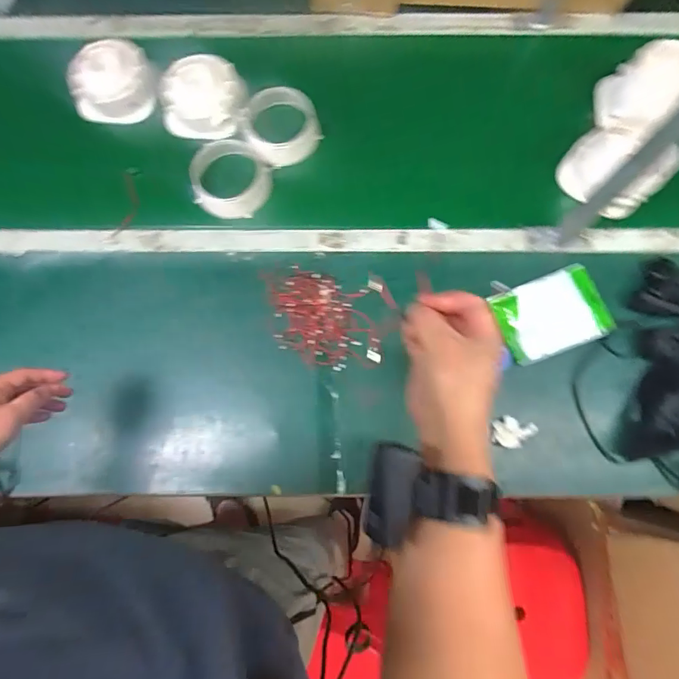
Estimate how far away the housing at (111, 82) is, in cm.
78.6
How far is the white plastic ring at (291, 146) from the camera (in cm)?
78.2
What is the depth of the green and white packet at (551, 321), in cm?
73.8
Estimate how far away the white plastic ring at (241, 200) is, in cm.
75.5
